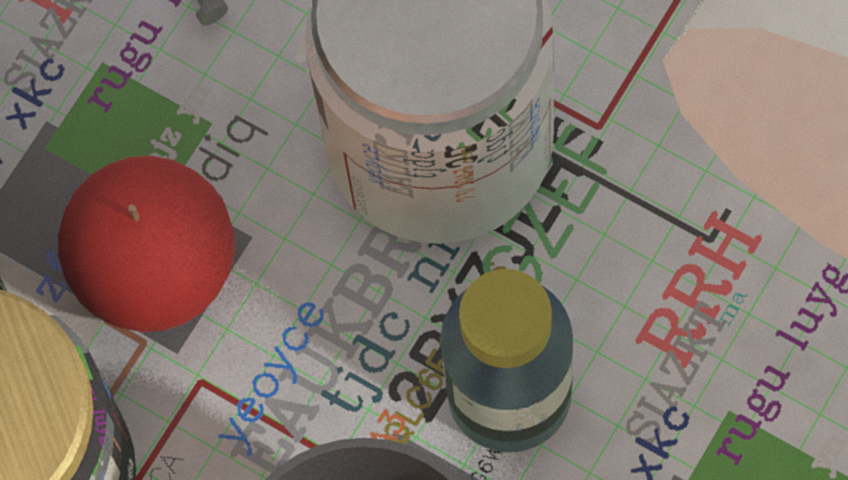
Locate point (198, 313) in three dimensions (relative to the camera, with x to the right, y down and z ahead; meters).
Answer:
(-0.079, 0.026, 1.061)

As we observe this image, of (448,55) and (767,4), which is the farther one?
(448,55)

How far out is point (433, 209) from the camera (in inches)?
41.32

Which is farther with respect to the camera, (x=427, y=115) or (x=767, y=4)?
(x=427, y=115)

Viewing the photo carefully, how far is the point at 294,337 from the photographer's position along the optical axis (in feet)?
3.550

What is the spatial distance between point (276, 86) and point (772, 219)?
188 mm

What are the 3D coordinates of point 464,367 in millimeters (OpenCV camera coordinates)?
(13, 42, 999)

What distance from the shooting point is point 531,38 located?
38.77 inches

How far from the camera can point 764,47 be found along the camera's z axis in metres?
0.565

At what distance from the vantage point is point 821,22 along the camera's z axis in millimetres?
553

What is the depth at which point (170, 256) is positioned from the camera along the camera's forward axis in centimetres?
103.7

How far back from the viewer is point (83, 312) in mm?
1088

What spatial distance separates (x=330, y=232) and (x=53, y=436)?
0.539 feet

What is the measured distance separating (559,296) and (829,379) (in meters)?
0.100

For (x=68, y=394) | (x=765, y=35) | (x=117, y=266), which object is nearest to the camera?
(x=765, y=35)

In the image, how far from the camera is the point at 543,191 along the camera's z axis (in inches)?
43.15

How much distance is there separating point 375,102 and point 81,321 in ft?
0.555

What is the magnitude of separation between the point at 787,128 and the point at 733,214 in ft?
1.635

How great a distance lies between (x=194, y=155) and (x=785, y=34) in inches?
22.49

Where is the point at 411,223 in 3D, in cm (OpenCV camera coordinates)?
(-0.4, -0.6, 106.7)

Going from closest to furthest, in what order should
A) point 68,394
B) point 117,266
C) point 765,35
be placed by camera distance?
point 765,35 < point 68,394 < point 117,266

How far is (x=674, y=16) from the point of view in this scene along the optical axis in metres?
1.116
